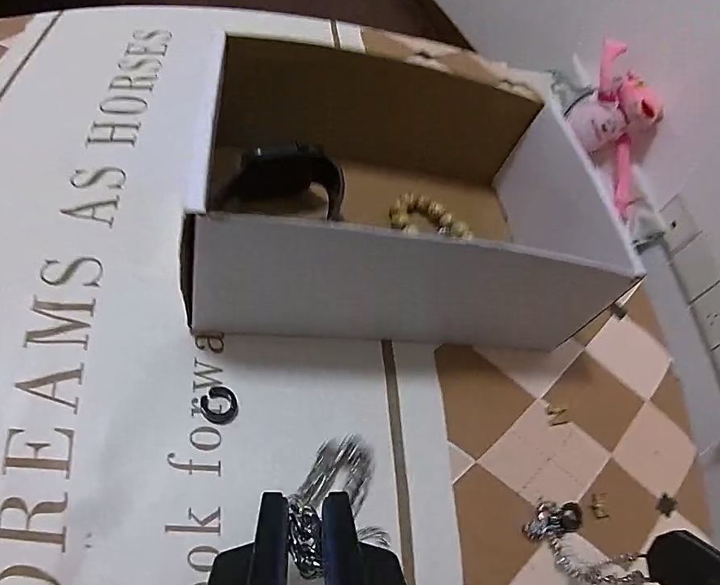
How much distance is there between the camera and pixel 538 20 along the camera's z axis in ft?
3.445

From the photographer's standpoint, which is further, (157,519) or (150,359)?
(150,359)

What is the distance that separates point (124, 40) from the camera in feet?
0.990

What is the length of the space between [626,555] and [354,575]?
0.187 meters

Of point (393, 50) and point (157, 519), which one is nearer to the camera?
point (157, 519)

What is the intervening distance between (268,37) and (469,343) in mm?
170

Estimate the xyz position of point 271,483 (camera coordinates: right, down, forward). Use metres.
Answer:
(-0.031, 0.068, 0.168)

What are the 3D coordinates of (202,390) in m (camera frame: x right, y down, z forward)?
(-0.060, 0.036, 0.180)

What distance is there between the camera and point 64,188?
214mm

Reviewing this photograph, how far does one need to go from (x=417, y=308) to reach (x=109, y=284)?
128mm

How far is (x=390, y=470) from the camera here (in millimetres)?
184

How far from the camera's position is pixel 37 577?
121 millimetres

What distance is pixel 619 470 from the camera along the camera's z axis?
21.9 centimetres

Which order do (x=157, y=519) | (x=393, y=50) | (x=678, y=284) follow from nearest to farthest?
(x=157, y=519), (x=393, y=50), (x=678, y=284)

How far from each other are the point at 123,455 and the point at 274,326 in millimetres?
77

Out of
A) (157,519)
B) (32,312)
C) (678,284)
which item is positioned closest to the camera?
(157,519)

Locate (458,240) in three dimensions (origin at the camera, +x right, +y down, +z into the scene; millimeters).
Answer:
(32, -17, 161)

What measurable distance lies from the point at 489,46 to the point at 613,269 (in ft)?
4.316

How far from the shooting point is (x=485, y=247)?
16.6cm

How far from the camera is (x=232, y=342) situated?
194mm

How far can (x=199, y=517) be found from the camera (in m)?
0.153

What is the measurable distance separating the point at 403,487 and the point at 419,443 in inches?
0.80
